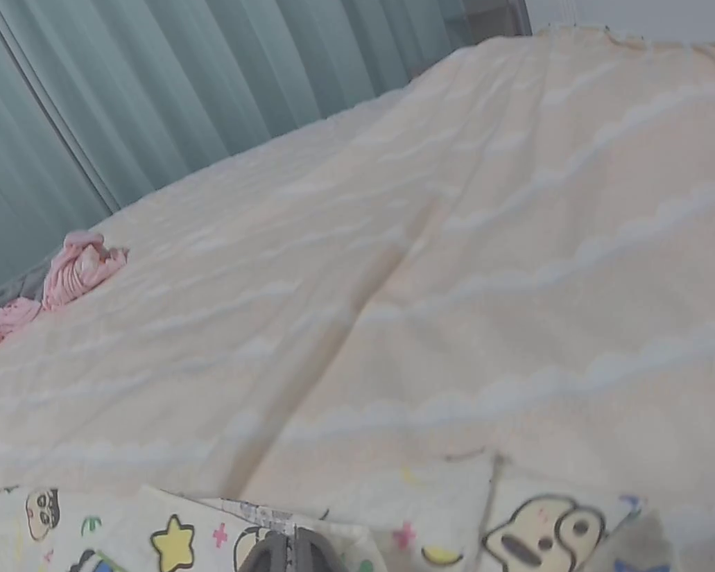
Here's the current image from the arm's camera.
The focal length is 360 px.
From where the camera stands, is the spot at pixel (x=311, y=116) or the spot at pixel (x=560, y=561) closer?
It looks like the spot at pixel (x=560, y=561) is nearer.

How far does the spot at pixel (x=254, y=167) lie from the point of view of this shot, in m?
Somewhere near 0.809 m.

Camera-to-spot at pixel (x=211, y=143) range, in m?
Estimated at 1.356 m.

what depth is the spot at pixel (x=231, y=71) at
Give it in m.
It's 1.216 m away.

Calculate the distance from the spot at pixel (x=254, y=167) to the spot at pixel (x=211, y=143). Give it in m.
I'd say 0.713 m.

